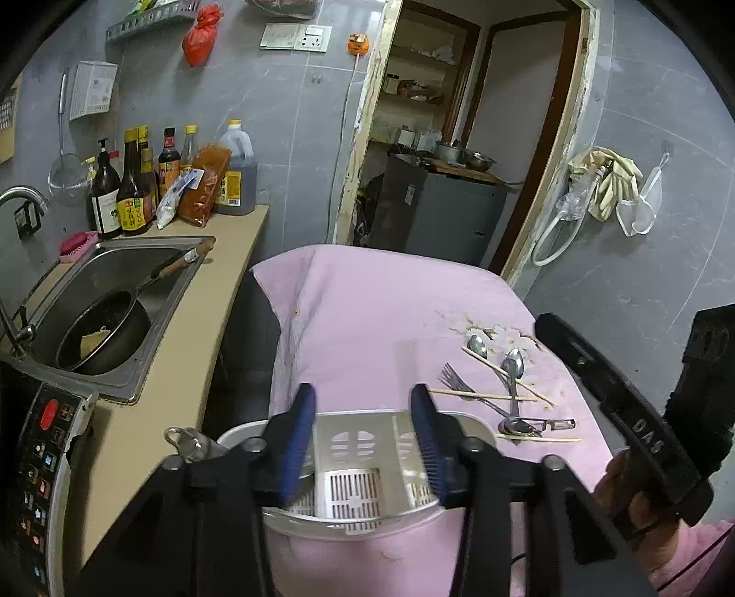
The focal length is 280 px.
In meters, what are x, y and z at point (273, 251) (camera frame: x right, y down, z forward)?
(-0.278, -0.212, 0.829)

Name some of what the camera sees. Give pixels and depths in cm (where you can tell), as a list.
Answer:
- appliance control panel [42,459]
- dark pan [104,331]
- steel sink [98,272]
- peeler [558,424]: 33.7 cm
- doorway [460,138]: 161.5 cm
- pink-covered table [377,331]: 42.6 cm

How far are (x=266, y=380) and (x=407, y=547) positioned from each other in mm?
1047

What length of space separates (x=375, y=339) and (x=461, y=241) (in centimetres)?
112.8

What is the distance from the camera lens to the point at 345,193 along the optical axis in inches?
29.76

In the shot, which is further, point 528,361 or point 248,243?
point 248,243

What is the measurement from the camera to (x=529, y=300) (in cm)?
107.8

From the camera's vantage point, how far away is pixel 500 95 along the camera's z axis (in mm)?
1133

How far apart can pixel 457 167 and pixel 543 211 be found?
1.689ft

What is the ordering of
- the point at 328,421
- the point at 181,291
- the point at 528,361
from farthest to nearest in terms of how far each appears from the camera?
the point at 528,361 > the point at 181,291 > the point at 328,421

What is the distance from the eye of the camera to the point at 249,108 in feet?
1.752

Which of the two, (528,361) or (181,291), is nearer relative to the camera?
(181,291)

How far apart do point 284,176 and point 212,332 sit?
531 mm

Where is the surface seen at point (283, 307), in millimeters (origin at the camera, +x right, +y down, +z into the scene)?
(-144, -22, 502)

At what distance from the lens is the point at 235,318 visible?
0.938m

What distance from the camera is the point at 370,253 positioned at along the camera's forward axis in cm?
53.7

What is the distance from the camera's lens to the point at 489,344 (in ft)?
1.528

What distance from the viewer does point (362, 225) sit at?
179.9cm
